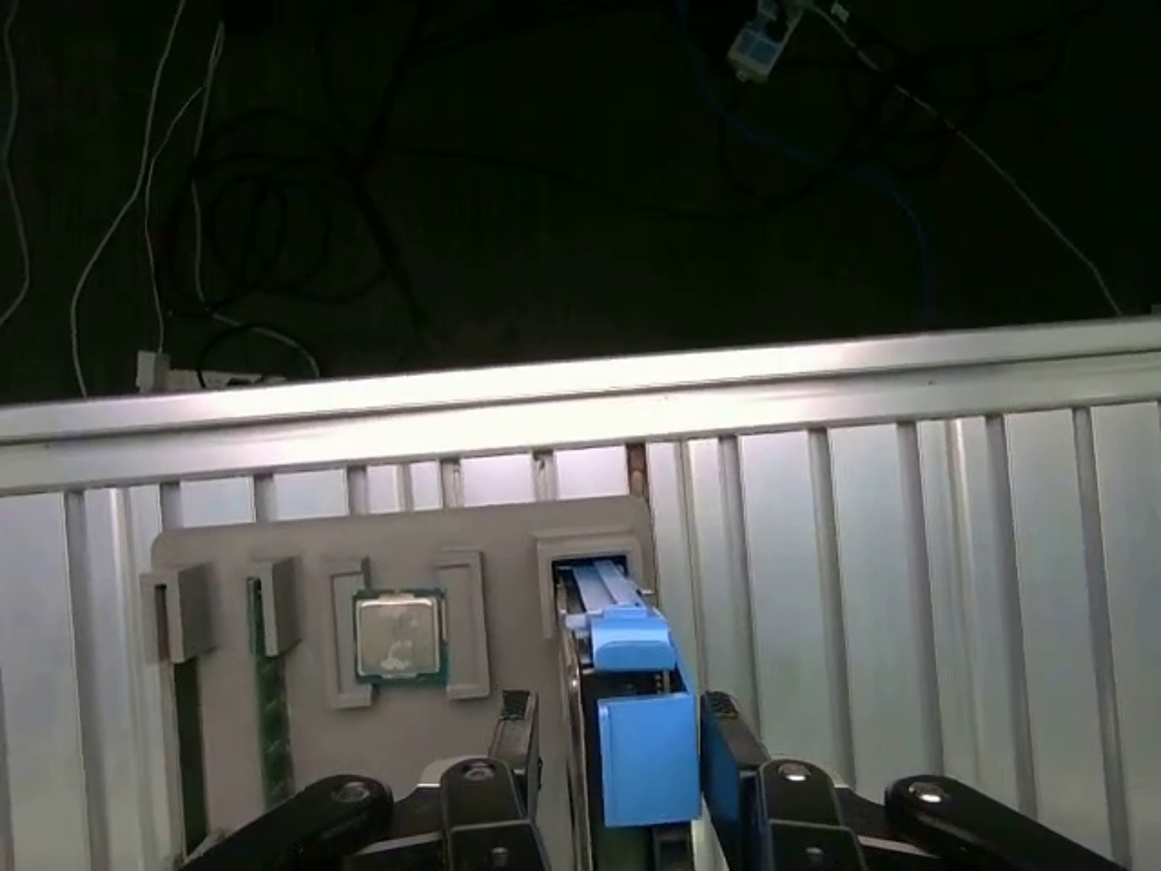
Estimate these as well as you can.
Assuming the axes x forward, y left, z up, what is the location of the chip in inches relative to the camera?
(11.1, 2.9, -3.0)

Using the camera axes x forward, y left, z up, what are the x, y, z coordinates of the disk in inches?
(5.7, -0.4, -1.6)

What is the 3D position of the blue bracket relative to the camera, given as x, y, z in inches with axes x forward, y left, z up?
(5.8, -0.5, -2.5)

